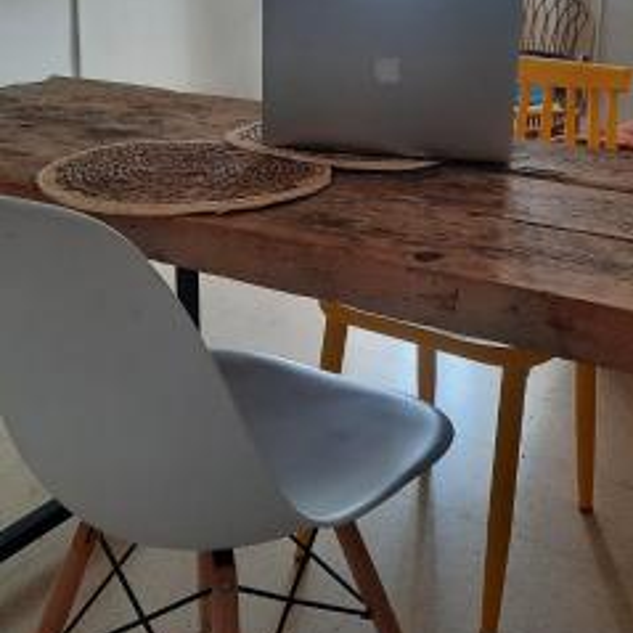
From where this photo was taken, how far away is the metal wire chair base? Tell me briefly.
Answer: Roughly 1.53m from the viewpoint.
Estimate the true distance between the laptop at (390, 64) and point (557, 456). Answer in a sentence.
Answer: The distance is about 0.95m.
How far off is the laptop from whoever took this picture? Tell me briefly.
Answer: Looks like 1.61m.
Distance of the woven round placemat at (176, 178) from the lens? Tell me briefly.
Answer: Close to 1.56m.
Farther one, point (3, 621) or point (38, 358)? Answer in a sentence.
Answer: Point (3, 621) is deeper.
the depth at point (557, 456)? Answer in a sentence.
Answer: It's roughly 2.21m from the lens.
3m — is point (454, 607) closer than that to the camera? True or false?
Answer: true
